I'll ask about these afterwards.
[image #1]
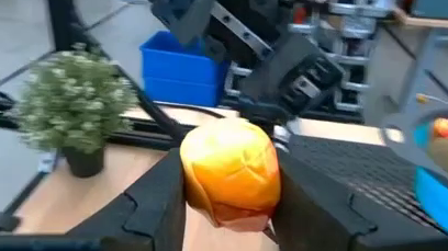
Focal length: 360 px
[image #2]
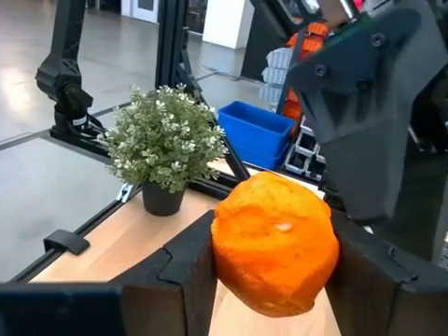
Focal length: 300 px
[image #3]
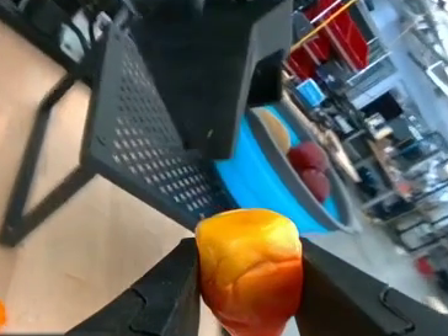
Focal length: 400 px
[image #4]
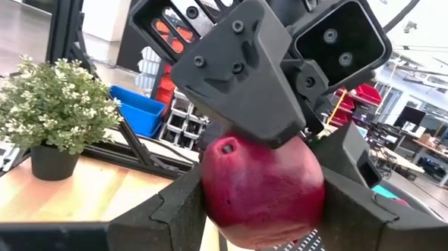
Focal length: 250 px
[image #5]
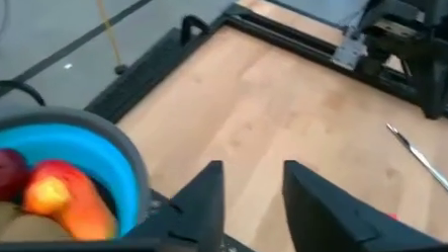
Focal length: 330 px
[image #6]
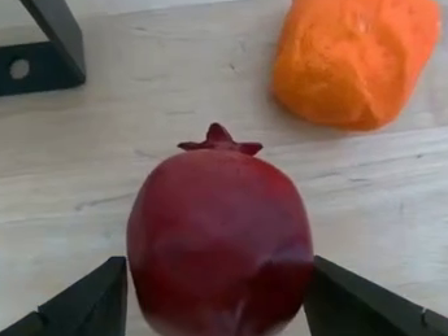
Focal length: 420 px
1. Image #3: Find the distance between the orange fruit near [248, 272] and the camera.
Approx. 3.4 in.
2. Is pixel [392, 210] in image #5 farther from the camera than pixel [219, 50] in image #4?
Yes.
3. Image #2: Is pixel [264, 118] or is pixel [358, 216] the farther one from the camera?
Pixel [264, 118].
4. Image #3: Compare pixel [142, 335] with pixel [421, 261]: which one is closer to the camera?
Pixel [142, 335].
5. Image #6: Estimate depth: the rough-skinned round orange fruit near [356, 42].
Approx. 4.2 in.
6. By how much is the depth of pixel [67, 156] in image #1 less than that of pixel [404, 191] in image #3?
196.4 in.
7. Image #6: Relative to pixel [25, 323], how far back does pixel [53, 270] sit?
Approx. 2.2 in.
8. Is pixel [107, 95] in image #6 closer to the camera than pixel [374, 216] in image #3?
Yes.
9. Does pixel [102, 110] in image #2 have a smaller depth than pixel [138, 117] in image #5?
No.
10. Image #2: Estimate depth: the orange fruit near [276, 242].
Approx. 3.1 in.
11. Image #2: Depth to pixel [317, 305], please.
Approx. 16.8 in.
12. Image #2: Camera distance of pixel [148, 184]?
Approx. 20.0 in.
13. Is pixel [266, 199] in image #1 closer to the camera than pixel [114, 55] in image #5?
Yes.
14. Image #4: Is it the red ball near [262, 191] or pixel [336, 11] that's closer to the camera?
The red ball near [262, 191].
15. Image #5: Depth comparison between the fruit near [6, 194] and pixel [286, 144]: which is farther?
Pixel [286, 144].
